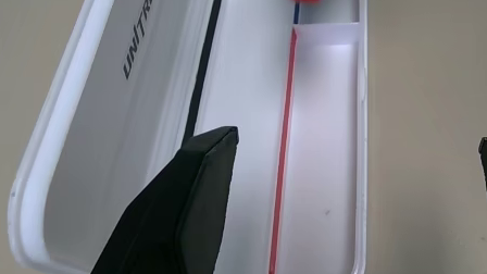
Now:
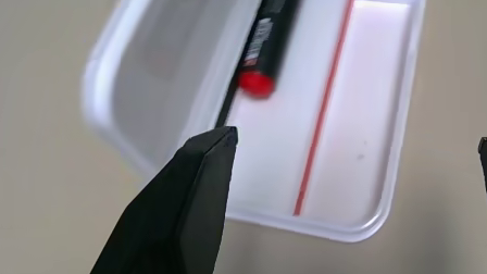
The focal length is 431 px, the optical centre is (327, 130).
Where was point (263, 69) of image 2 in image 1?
hidden
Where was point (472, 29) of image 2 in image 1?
[418, 62]
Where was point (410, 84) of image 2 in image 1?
[366, 128]
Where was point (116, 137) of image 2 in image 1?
[58, 262]
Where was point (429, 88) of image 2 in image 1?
[386, 129]
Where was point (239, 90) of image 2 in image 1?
hidden
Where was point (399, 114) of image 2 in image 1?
[360, 162]
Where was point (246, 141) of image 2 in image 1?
hidden
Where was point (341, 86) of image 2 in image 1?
[297, 140]
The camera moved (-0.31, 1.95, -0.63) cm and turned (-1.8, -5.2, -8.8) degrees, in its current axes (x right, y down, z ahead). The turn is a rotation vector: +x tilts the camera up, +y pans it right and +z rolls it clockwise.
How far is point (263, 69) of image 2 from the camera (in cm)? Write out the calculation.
Same point in image 1: hidden, so can't triangulate
Estimated depth ≈ 21.1 cm
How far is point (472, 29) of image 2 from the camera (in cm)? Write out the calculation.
Same point in image 1: (418, 62)
Lens distortion: small
Without the rotation = (418, 62) rotated by (1.8, 5.2, 8.8) degrees = (471, 64)
Parallax in y = 64 - 29 = 35 px
Pixels from centre = 64 - 130 = -66 px
Depth = (focal length * move down - pixels from centre * move ahead) / parallax = (431 * 1.95 - (-66) * (-0.63)) / 35 = (840.45 - 41.58) / 35 = 798.87 / 35 = 22.8 cm
